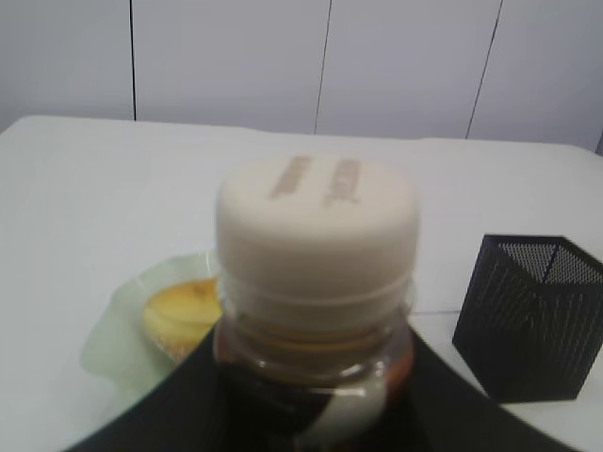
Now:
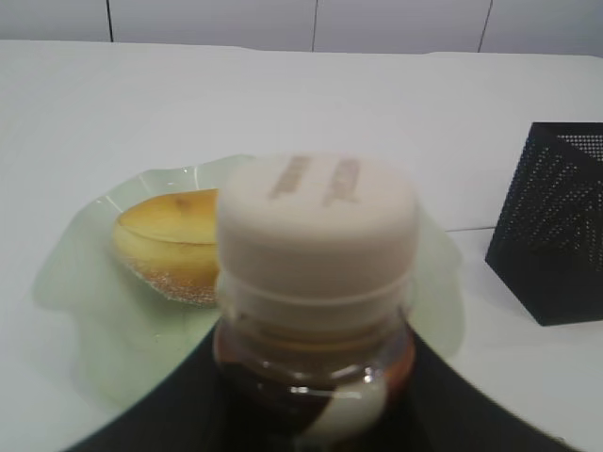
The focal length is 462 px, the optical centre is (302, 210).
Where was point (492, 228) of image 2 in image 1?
[458, 314]
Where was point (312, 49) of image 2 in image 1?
[315, 129]
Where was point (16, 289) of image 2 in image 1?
[54, 354]
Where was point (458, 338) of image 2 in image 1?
hidden
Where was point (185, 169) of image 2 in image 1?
[199, 254]
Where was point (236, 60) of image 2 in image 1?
[246, 142]
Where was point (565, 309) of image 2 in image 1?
[514, 390]
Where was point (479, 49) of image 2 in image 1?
[468, 134]
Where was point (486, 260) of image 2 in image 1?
[453, 342]
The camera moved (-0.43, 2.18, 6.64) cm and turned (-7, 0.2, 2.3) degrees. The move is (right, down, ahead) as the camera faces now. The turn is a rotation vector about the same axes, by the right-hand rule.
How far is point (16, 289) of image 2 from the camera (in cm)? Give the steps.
Match in image 1: (54, 354)
Lens distortion: small
Corrected for the turn = (54, 354) rotated by (7, -0.2, -2.3) degrees = (64, 304)
Disparity in x = 64 - 16 = 48 px
Pixels from centre = 64 - 302 = -238 px
Depth = (focal length * move right - pixels from centre * move ahead) / disparity = (462 * (-0.43) - (-238) * 6.64) / 48 = (-198.66 - (-1580.32)) / 48 = 1381.66 / 48 = 28.8 cm
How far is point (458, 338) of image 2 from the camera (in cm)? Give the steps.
Match in image 1: hidden, so can't triangulate
Depth ≈ 23.2 cm
